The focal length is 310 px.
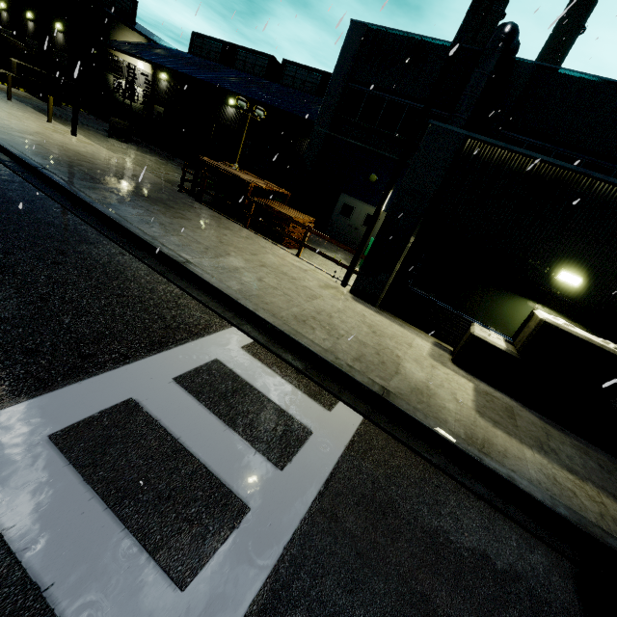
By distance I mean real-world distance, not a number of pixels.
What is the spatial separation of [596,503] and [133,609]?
644cm

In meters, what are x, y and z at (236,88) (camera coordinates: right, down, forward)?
(-5.06, -15.51, 21.72)

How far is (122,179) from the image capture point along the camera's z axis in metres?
11.2

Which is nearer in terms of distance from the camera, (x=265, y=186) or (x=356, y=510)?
(x=356, y=510)

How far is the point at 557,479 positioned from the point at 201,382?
19.3ft

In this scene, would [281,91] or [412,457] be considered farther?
[281,91]

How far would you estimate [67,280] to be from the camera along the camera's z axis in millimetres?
5156

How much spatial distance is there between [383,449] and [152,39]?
42488mm

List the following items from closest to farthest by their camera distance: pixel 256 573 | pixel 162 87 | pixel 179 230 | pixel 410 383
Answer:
pixel 256 573 → pixel 410 383 → pixel 179 230 → pixel 162 87

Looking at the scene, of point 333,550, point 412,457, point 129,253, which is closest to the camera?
point 333,550

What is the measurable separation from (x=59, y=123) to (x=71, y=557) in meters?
21.6

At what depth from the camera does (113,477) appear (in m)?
2.82

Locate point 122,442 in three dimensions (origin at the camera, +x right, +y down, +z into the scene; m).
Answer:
(-1.89, 1.36, 3.13)

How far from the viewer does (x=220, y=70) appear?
25.4 m

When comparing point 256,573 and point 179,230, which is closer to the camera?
point 256,573

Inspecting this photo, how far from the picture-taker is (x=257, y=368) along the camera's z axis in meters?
5.02

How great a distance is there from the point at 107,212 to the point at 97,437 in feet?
21.7

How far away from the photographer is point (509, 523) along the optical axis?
4176 mm

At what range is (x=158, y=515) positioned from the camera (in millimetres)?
2693

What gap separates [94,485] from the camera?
271 centimetres

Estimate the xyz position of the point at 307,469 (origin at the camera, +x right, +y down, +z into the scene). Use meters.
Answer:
(-0.02, 1.93, 3.68)

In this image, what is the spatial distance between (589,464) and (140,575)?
762 centimetres

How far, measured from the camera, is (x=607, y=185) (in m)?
6.74
